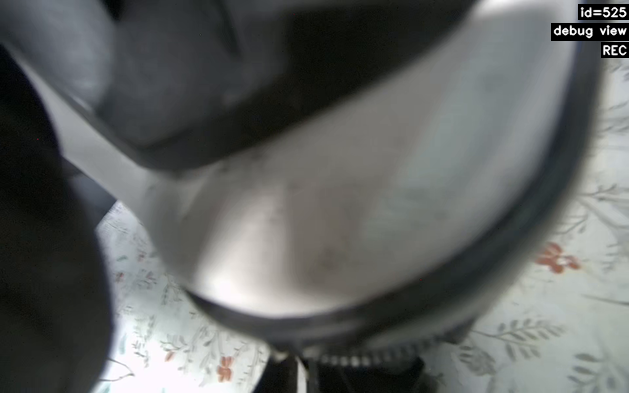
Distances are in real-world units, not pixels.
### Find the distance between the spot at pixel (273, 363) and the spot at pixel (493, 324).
around 140mm

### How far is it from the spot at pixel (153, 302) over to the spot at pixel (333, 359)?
around 307mm

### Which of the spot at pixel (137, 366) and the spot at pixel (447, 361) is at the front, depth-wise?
the spot at pixel (447, 361)

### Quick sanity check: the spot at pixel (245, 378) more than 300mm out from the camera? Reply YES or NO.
NO

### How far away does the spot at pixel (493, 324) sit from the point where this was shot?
around 130mm

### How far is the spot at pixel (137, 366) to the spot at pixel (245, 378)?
around 149mm

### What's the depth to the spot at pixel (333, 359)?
around 64mm

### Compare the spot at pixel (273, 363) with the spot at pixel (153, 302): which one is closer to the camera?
the spot at pixel (273, 363)

